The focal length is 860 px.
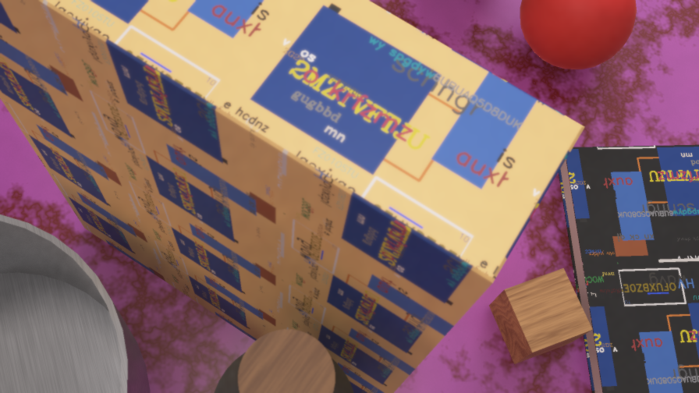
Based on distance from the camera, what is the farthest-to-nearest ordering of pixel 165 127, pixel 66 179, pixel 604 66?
pixel 604 66 > pixel 66 179 > pixel 165 127

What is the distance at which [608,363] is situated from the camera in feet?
1.616

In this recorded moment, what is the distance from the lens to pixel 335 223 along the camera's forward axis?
0.806 feet

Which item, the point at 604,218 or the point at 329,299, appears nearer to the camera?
the point at 329,299

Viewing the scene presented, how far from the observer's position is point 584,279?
51.5cm

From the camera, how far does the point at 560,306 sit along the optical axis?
48.2 centimetres

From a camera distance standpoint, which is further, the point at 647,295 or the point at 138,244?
the point at 647,295

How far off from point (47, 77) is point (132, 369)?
172mm

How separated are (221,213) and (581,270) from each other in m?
0.285

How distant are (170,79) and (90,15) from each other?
29 millimetres

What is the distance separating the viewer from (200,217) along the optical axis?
12.96 inches

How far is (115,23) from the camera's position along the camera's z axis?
23.2cm

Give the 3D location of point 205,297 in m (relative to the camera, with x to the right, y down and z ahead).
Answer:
(-0.079, 0.056, 0.473)

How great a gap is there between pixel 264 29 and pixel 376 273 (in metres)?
0.081

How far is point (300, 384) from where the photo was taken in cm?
26.4

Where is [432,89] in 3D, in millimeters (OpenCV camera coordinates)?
(22, -29, 232)

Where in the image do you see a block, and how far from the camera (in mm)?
(539, 316), 478 mm

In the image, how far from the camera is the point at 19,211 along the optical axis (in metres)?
0.515
